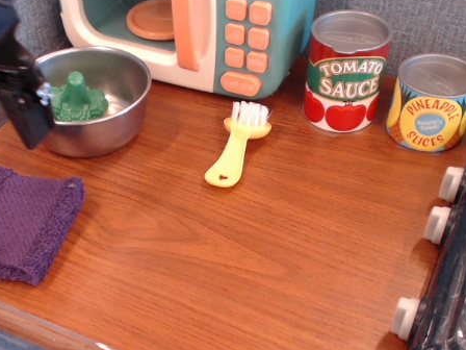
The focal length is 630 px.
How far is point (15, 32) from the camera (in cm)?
39.3
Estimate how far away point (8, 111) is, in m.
0.393
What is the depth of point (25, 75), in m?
0.374
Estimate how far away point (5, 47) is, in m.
0.383
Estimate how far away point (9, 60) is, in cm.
37.2
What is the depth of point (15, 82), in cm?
38.1
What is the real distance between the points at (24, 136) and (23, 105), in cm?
2.8
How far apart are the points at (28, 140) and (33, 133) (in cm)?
0.7
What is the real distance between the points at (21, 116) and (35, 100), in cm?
1.4
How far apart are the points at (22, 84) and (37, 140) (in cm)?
4.3
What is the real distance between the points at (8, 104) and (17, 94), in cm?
1.1
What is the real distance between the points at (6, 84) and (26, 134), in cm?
3.5
